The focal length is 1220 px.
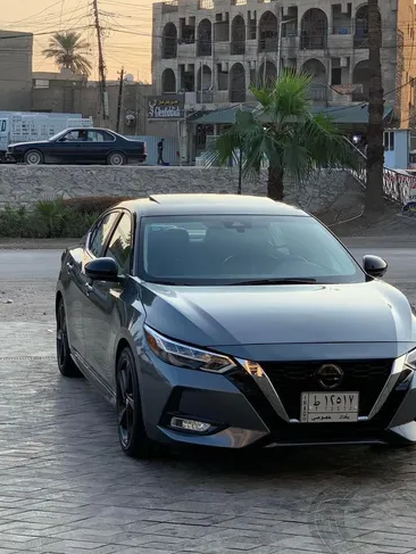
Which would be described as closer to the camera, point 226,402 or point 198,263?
point 226,402

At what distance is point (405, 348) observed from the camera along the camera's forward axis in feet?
22.5

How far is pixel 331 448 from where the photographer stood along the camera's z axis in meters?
7.77

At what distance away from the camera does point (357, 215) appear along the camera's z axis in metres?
40.5

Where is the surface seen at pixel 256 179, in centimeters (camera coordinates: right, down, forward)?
(156, -315, 3908)

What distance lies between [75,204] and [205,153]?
4.25m

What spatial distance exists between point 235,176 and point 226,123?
24826 mm

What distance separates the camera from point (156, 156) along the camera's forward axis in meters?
73.7

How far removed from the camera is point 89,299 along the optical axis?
29.1 feet

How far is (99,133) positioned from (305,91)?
54.8 ft

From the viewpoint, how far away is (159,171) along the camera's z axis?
142 feet

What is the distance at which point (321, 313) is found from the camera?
7.00 meters

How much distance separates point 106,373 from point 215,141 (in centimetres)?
2482

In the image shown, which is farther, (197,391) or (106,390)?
(106,390)

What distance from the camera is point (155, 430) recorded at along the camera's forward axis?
6.89 metres

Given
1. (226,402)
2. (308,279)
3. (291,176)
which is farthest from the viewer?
(291,176)

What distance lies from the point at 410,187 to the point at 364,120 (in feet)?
68.9

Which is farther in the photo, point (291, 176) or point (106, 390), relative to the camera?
point (291, 176)

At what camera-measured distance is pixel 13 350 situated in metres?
11.8

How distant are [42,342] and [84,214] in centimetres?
2206

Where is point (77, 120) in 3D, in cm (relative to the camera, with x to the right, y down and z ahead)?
(-677, -816, 6307)

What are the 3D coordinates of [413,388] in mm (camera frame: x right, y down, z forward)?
(1148, 623, 6813)

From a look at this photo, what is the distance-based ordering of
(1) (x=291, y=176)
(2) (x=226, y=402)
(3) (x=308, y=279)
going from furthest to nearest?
(1) (x=291, y=176) → (3) (x=308, y=279) → (2) (x=226, y=402)
